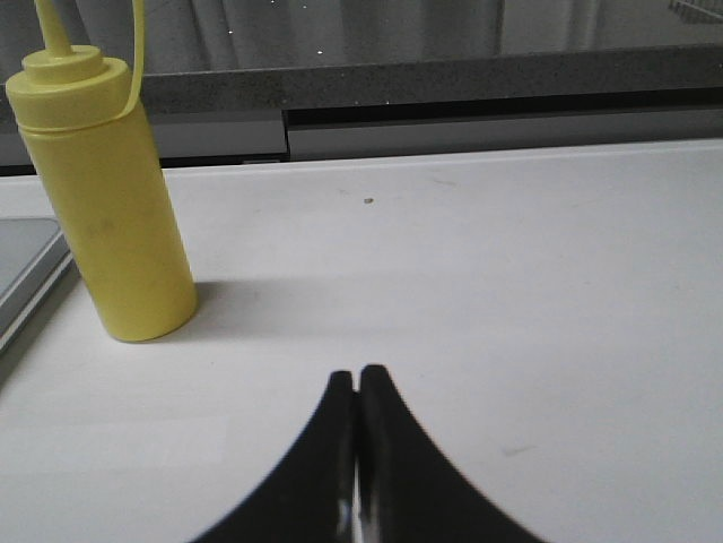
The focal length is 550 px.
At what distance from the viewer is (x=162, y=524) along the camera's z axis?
255mm

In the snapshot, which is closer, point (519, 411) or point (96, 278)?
point (519, 411)

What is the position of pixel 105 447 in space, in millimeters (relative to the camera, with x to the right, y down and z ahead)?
(-131, 98, 292)

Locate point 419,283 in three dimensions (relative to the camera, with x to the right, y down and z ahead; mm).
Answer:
(44, 18, 394)

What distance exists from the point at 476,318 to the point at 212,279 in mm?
192

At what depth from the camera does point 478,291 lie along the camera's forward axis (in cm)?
38.2

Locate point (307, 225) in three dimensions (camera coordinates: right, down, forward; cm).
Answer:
(-4.3, -2.8, 47.0)

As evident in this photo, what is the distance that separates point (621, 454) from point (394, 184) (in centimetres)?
31.4

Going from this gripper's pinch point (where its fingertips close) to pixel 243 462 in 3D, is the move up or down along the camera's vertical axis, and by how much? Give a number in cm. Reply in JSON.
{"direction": "down", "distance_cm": 7.0}

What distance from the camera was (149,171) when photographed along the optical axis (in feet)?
1.011

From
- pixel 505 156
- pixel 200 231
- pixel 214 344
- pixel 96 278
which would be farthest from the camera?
pixel 505 156

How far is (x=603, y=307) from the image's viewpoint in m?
0.360

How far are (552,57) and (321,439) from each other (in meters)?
0.504

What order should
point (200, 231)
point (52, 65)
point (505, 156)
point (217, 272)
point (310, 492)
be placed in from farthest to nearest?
point (505, 156) > point (200, 231) > point (217, 272) > point (52, 65) > point (310, 492)

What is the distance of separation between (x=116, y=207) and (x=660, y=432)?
0.992ft

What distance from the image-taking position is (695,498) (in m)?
0.250

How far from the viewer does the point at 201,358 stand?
34.2 cm

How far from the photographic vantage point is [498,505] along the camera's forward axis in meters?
0.253

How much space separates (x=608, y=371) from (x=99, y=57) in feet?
1.038

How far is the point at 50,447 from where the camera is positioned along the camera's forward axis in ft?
0.964

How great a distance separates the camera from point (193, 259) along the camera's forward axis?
43.7 centimetres

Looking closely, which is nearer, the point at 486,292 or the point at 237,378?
the point at 237,378

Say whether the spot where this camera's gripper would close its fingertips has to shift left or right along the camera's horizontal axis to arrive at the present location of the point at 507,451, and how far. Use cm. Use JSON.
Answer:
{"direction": "right", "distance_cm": 7.1}

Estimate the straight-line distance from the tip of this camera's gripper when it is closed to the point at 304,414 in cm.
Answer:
19.6

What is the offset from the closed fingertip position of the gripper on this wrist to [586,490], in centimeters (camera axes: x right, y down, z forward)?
(10.1, 7.4, 14.0)

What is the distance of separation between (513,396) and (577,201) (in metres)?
0.232

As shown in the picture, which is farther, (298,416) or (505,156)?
(505,156)
